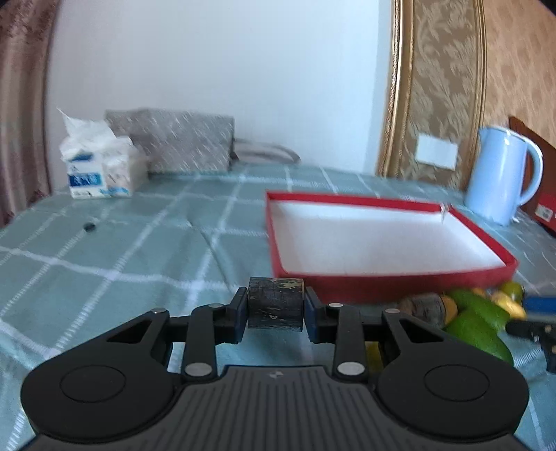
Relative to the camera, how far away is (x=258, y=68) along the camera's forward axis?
677 mm

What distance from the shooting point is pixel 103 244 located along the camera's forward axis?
0.252 m

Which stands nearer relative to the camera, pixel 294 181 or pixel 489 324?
pixel 489 324

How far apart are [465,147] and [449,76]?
254 millimetres

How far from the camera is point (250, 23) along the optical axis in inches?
23.85

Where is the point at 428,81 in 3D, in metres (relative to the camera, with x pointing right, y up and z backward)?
(0.477, 0.469, -0.606)

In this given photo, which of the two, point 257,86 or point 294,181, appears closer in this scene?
point 294,181

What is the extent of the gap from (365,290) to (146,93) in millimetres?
857

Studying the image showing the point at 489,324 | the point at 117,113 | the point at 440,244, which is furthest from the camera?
the point at 117,113

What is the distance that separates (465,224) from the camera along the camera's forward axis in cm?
33.7

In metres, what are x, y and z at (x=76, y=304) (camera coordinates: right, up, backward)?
(-0.170, -0.063, -0.168)

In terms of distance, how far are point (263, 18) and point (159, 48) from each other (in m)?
0.343

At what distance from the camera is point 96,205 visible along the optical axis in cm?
34.1

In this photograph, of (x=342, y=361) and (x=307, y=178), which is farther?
(x=307, y=178)

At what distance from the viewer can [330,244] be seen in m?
0.299

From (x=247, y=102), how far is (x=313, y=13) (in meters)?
0.374

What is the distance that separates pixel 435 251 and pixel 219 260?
27.5 centimetres

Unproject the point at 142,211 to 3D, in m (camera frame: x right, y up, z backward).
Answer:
(-0.189, 0.028, -0.334)

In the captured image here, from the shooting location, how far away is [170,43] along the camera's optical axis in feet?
2.027

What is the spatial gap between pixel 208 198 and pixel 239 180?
113 mm

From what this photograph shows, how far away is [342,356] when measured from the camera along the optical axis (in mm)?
66

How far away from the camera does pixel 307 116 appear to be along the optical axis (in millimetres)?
748

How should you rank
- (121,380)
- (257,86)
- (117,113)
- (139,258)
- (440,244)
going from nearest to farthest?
1. (121,380)
2. (139,258)
3. (440,244)
4. (117,113)
5. (257,86)
